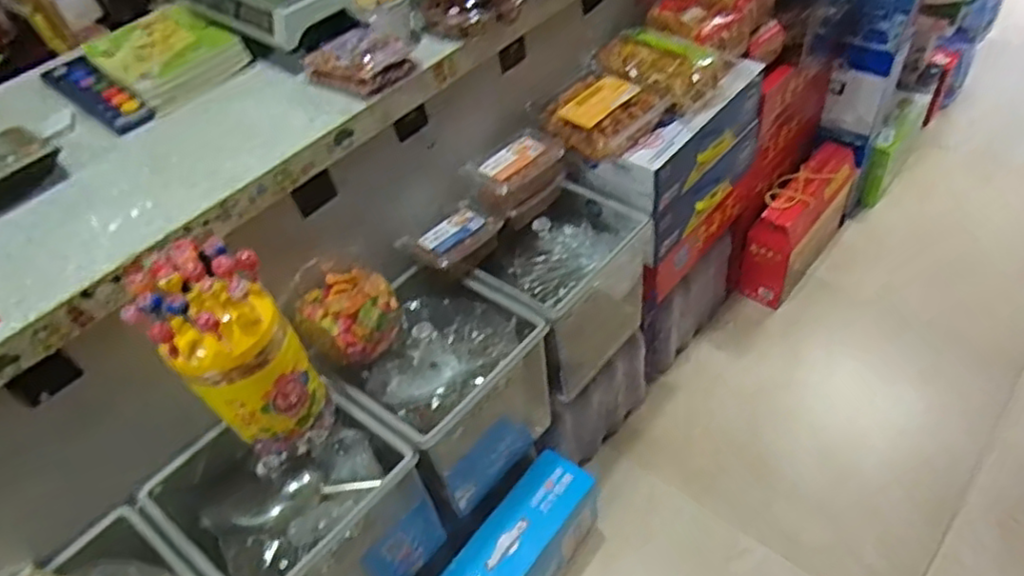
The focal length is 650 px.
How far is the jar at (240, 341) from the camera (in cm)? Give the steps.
Endpoints: (157, 250), (322, 441)
Actual size ≈ 33.1 cm
Size in pixels = √((322 - 157)² + (441 - 250)²) = 252 px
Depth = focal length × actual size / size in pixels = 650 × 33.1 / 252 = 85.4 cm
